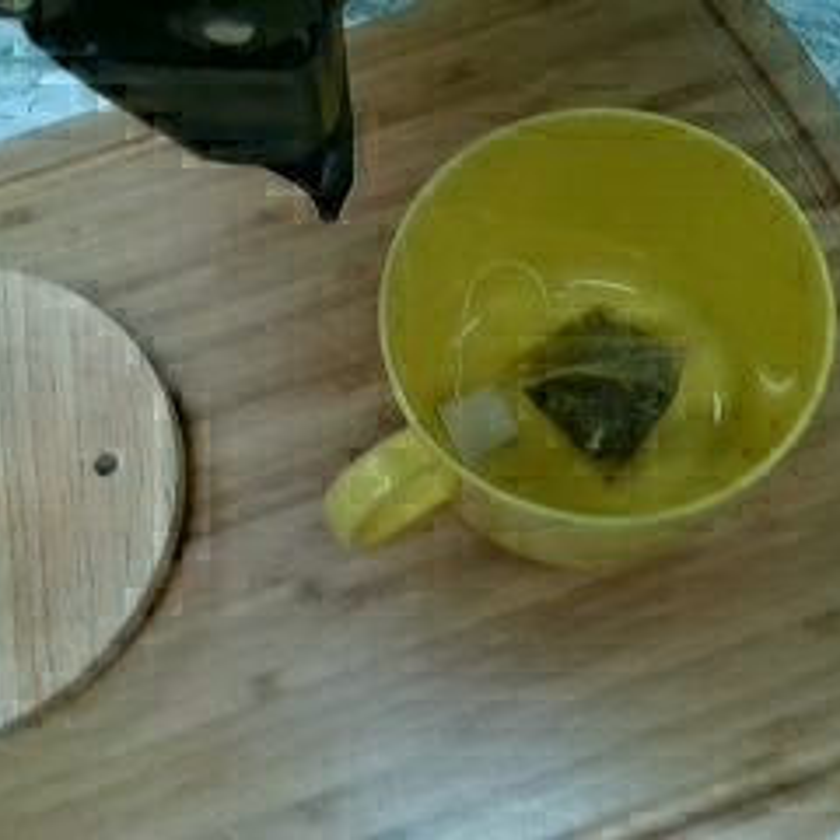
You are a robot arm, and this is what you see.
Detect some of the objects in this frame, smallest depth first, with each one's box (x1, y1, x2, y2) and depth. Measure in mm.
1. yellow mug: [326, 108, 836, 567], 315 mm
2. tea bag: [518, 308, 686, 480], 323 mm

